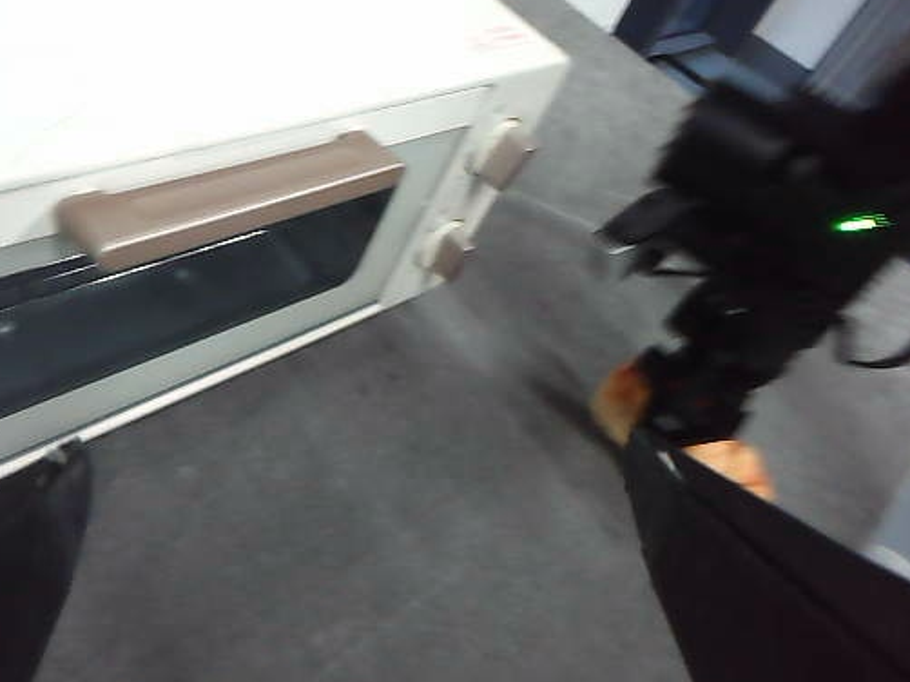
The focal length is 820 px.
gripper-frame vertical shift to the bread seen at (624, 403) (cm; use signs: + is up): -18.3
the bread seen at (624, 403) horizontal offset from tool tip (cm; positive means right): 15.7
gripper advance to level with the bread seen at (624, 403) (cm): 33.2
